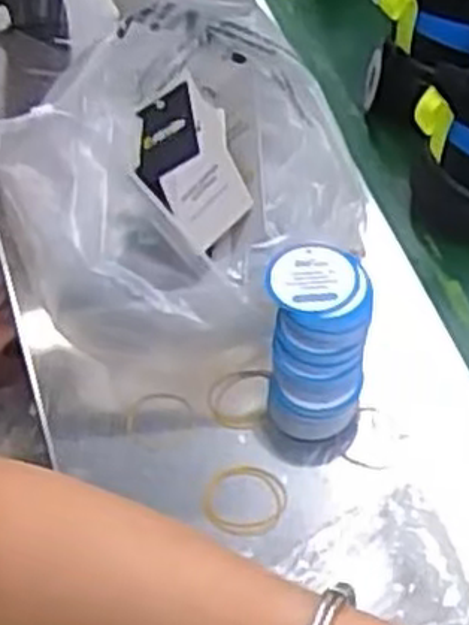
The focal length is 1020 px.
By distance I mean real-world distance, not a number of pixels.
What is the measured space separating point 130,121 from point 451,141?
20.1 cm

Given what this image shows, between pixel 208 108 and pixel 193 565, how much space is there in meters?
0.328

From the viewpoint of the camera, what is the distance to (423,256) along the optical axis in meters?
0.662

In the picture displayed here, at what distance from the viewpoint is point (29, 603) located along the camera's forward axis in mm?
377

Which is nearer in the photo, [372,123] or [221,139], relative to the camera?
[221,139]

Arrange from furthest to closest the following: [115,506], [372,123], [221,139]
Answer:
[372,123] → [221,139] → [115,506]

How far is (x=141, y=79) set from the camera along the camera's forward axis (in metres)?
0.647

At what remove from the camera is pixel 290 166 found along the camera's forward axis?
0.585m

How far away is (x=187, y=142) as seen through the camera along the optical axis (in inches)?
24.28

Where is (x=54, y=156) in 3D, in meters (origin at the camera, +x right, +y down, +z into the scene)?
(-0.099, -0.086, 0.576)

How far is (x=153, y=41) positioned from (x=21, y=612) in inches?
15.06

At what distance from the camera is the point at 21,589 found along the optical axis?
379 millimetres

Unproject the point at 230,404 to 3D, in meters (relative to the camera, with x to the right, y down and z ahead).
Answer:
(-0.002, 0.054, 0.600)

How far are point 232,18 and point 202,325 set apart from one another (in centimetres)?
19.2

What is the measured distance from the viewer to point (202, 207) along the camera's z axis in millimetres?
607

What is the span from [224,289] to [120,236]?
0.216 feet

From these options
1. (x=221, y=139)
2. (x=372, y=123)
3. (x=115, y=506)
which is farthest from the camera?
(x=372, y=123)

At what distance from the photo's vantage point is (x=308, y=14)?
2.701ft

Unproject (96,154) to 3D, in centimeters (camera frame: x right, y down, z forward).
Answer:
(-7.6, -8.8, 57.9)

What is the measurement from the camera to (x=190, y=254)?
56.1 centimetres

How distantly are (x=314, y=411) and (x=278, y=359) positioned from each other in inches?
1.33

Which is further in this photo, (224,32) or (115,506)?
(224,32)
